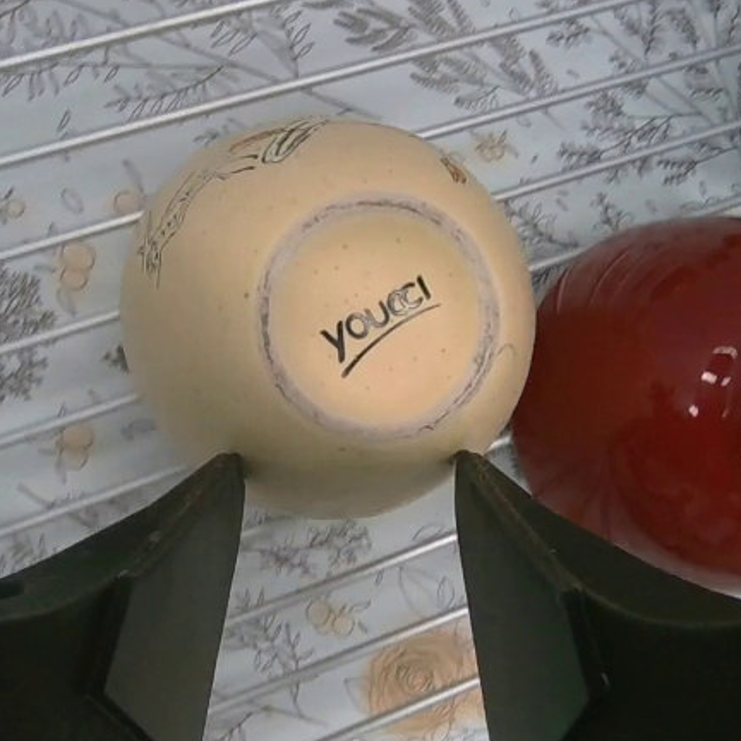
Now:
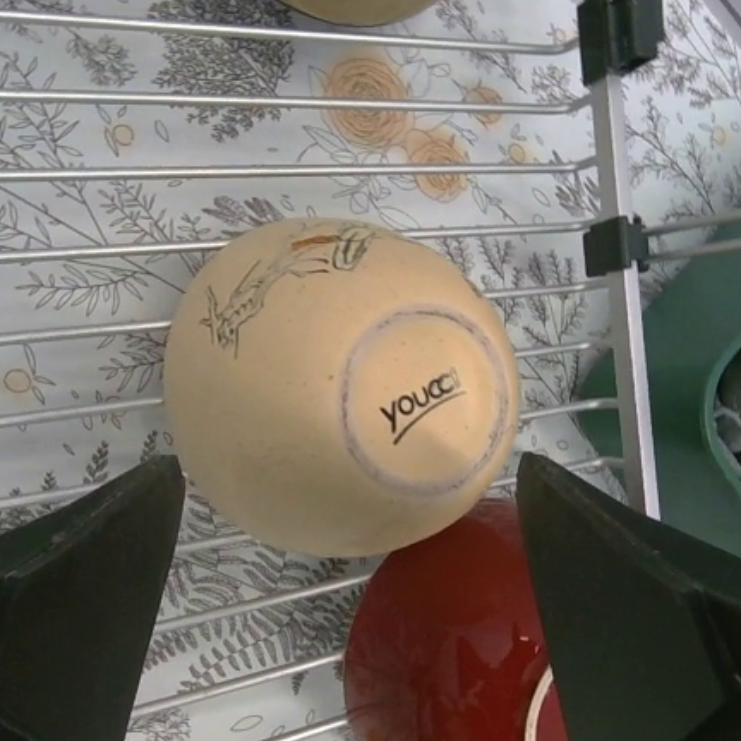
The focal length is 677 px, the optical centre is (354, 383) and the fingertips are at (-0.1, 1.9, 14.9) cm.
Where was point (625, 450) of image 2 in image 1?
out of view
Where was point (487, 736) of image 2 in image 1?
[698, 467]
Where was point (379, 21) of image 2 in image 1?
out of view
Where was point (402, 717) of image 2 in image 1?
[596, 475]
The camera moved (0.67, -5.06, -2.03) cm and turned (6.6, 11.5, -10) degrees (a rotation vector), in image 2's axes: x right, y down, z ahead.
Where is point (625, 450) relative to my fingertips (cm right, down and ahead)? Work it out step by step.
Match in image 1: out of view, so can't triangulate
Estimated depth ≈ 25.4 cm
Right of the camera = (x - centre x) × depth / focal length = (625 - 354) × 25.4 / 677 = 10.2 cm
Down from the camera = (y - centre y) × depth / focal length = (450 - 383) × 25.4 / 677 = 2.5 cm
Offset = (right, down, depth) - fingertips = (10.2, 2.5, 25.4) - (-0.1, 1.9, 14.9) = (10.3, 0.6, 10.5) cm
Between the fingers? no
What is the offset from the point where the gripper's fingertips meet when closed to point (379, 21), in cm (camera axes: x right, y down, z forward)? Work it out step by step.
Match in image 1: out of view, so can't triangulate
Estimated depth ≈ 23.0 cm
Right of the camera = (x - centre x) × depth / focal length = (379 - 354) × 23.0 / 677 = 0.8 cm
Down from the camera = (y - centre y) × depth / focal length = (21 - 383) × 23.0 / 677 = -12.3 cm
Offset = (right, down, depth) - fingertips = (0.8, -12.3, 23.0) - (-0.1, 1.9, 14.9) = (0.9, -14.2, 8.1) cm
Between the fingers? no
